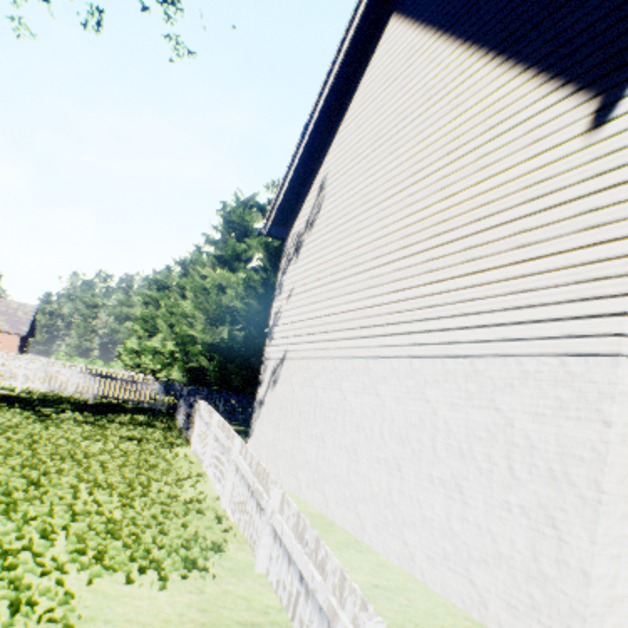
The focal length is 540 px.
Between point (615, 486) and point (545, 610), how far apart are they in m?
1.22

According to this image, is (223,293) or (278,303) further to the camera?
(223,293)

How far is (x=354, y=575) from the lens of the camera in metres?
5.74

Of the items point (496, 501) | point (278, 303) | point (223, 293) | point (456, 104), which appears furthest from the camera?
point (223, 293)

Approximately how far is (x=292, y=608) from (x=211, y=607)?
674mm

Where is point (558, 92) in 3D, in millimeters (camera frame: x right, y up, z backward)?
(2537, 2270, -5826)

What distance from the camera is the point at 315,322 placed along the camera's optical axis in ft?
35.7

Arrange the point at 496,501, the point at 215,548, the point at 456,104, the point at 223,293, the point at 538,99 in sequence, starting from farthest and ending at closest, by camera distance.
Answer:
the point at 223,293, the point at 456,104, the point at 538,99, the point at 215,548, the point at 496,501

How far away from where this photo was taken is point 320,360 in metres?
10.2

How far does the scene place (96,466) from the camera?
8703mm

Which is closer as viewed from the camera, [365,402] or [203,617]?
[203,617]

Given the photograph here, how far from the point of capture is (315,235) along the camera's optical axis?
12068mm

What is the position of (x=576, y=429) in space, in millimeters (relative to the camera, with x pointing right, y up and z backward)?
(2242, -1003, -4554)

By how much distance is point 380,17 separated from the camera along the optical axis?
11087 mm

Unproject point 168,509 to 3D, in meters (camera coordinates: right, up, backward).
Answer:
(-1.93, -2.60, -6.85)

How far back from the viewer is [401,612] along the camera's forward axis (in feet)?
16.0

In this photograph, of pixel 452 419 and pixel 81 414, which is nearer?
pixel 452 419

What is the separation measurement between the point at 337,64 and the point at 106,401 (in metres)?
18.3

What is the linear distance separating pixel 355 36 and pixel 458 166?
5.28 m

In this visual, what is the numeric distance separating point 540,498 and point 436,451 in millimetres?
1645

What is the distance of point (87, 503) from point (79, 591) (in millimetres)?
2660

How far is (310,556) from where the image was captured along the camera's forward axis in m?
4.20

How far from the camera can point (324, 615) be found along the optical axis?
3.63m
